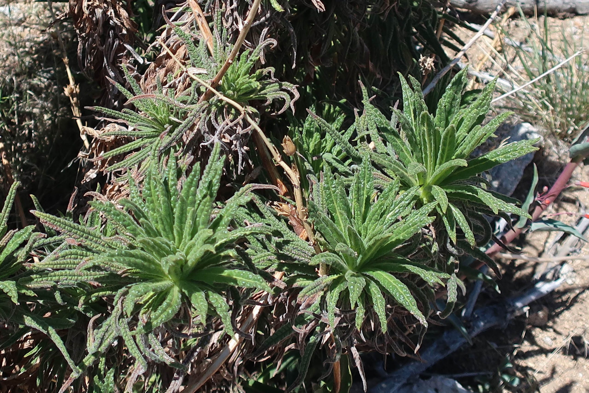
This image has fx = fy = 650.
the red stem with small bud at (x=538, y=208) width: 1.1 centimetres.
the dead plant stem at (x=270, y=147) z-depth: 63.3 centimetres.
the red stem with small bud at (x=538, y=208) camera distance: 75.2 centimetres.
depth to the gray rock at (x=516, y=165): 91.6 centimetres.
